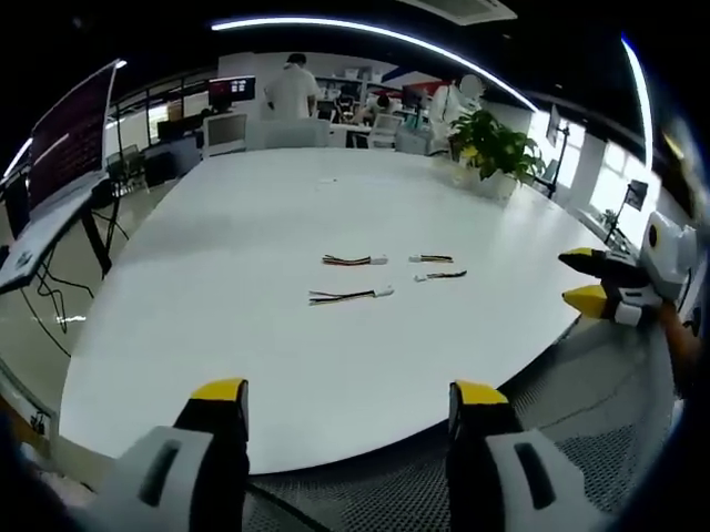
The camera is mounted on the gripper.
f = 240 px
Q1. I'm trying to figure out how much farther back the spot at x=362, y=84 is than the spot at x=412, y=435. Any idea? Use a full sentence.
A1. Depth-wise, the spot at x=362, y=84 exceeds the spot at x=412, y=435 by 411.0 cm.

Q2. Who is nearer to the camera, the spot at x=345, y=131 or the spot at x=208, y=317? Use a full sentence.
A2. In the comparison between the spot at x=345, y=131 and the spot at x=208, y=317, the closer to the camera is the spot at x=208, y=317.

Q3. Farther one, the spot at x=203, y=103 or the spot at x=396, y=318? Use a full sentence.
A3. Comparing the spot at x=396, y=318 and the spot at x=203, y=103, the more distant object is the spot at x=203, y=103.

Q4. Checking: how far is the spot at x=362, y=84 from the spot at x=203, y=103? Use a full sentence.
A4. The distance from the spot at x=362, y=84 to the spot at x=203, y=103 is 362.7 cm.

Q5. The spot at x=310, y=467 is how far from the camera? Use a full sentence.
A5. The camera sees the spot at x=310, y=467 at a depth of 12.9 cm.

Q6. what's the real distance the spot at x=396, y=318 to the spot at x=208, y=317
Use a full sentence.
A6. A straight line from the spot at x=396, y=318 to the spot at x=208, y=317 would be 21.1 cm long.

